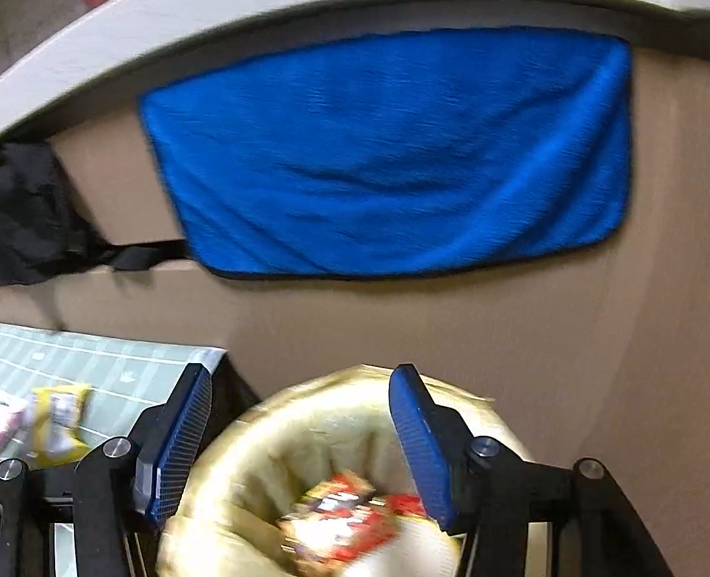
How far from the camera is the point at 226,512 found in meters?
0.22

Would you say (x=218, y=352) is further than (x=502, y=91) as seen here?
Yes

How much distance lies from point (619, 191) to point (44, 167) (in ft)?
1.61

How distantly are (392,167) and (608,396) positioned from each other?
33.8cm

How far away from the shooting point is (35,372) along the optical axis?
360 millimetres

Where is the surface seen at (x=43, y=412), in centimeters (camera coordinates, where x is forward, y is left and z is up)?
(27.0, 29.5, -12.7)

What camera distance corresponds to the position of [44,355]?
1.265 ft

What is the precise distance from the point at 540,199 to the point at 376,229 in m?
0.12

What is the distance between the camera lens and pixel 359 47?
0.20 metres

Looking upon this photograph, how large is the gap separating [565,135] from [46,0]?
127.9 centimetres

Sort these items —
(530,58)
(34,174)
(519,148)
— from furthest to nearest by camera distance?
(34,174) → (519,148) → (530,58)

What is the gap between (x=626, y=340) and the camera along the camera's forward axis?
307 mm

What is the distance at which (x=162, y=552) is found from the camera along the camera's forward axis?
0.21 meters

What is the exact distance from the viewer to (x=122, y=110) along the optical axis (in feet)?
0.81

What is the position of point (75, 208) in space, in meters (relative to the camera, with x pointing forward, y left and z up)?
(0.307, 0.278, 0.079)

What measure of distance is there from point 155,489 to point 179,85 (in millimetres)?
262

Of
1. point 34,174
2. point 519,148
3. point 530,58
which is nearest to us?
point 530,58

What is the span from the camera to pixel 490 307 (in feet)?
1.01

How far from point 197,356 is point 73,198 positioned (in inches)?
8.16

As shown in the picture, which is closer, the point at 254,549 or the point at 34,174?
the point at 254,549

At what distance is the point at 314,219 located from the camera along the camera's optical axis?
0.27 meters

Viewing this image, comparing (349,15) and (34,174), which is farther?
(34,174)

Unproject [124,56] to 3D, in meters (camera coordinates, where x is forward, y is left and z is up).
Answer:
(0.200, 0.157, 0.166)
